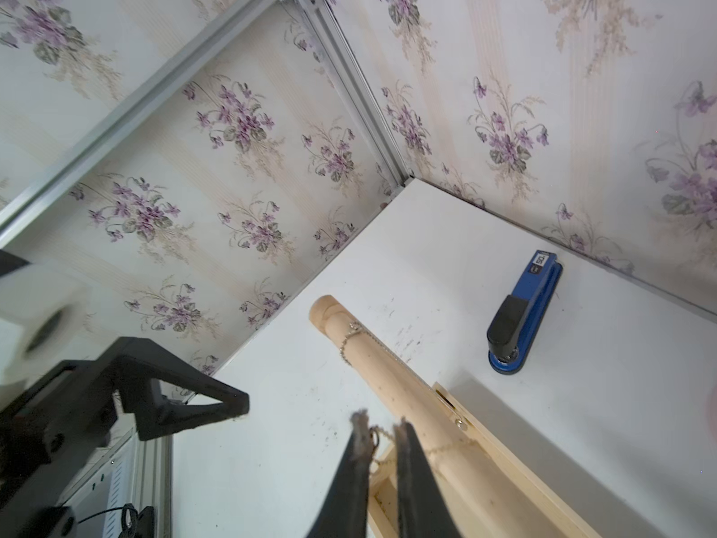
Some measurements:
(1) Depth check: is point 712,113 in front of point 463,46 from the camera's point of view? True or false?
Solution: true
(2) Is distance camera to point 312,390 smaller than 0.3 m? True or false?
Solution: false
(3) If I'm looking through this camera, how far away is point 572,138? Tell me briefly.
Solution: 0.307 m or so.
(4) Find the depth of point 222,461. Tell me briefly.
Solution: Looks like 0.518 m.
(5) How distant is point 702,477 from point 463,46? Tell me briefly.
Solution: Around 0.450 m.
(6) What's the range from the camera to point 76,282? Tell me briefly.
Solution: Close to 0.129 m.
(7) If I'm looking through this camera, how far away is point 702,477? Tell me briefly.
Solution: The depth is 0.232 m.
